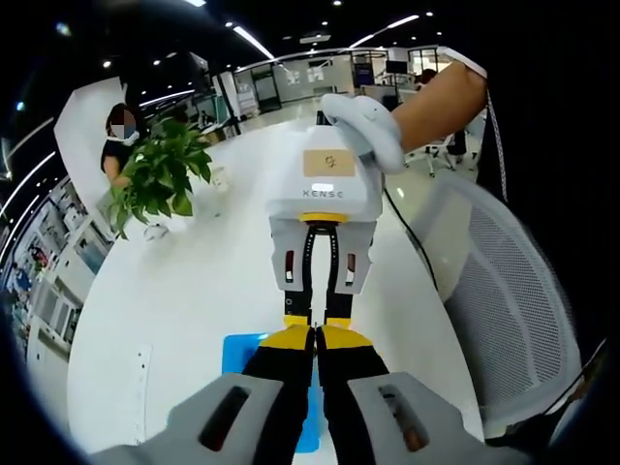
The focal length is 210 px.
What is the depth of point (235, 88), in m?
4.326
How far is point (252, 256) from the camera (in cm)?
43.4
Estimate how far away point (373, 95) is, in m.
4.051
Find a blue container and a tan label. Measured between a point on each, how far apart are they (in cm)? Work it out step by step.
Blue container: at (239, 346), depth ≈ 26.0 cm
Tan label: at (322, 162), depth ≈ 9.6 cm
Difference in the image plane ≈ 23.5 cm
Depth difference = 26.0 - 9.6 = 16.4 cm
Straight-line distance = √(difference in the image plane² + depth difference²) = √(23.5² + 16.4²) = 28.7 cm
